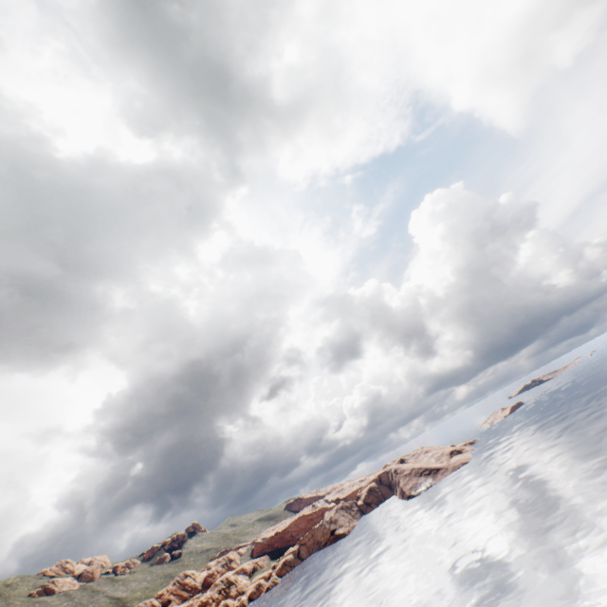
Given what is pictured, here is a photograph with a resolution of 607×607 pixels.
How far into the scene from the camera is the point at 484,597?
38969 mm

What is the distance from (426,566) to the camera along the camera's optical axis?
55.2 meters

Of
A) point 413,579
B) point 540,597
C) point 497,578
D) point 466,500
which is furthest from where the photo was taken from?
point 466,500

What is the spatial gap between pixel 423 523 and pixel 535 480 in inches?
1174

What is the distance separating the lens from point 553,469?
6450 centimetres

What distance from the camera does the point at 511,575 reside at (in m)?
40.0

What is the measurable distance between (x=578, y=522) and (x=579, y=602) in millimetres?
16797

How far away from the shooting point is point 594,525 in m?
40.2

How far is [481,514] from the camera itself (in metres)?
63.3

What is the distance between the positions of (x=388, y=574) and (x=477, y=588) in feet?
85.5

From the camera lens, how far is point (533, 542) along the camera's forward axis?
43.9m

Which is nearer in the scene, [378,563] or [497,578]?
[497,578]

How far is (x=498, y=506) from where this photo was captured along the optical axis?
6219 cm

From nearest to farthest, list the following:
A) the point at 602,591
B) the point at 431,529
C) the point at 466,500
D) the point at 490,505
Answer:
the point at 602,591 < the point at 490,505 < the point at 431,529 < the point at 466,500

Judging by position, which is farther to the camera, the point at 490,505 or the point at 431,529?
the point at 431,529

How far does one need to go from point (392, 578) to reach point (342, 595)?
1317 centimetres

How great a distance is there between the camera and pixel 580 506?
45938 mm

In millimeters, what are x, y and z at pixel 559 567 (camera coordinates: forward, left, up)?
(36469, -30714, -31739)

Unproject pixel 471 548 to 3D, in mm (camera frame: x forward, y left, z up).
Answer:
(52219, -28965, -42183)

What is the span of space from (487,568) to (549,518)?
13377 mm

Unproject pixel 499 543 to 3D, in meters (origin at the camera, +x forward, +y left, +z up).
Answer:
(48.84, -31.52, -38.69)

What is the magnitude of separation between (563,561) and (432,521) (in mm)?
45369

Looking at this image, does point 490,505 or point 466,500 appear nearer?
point 490,505
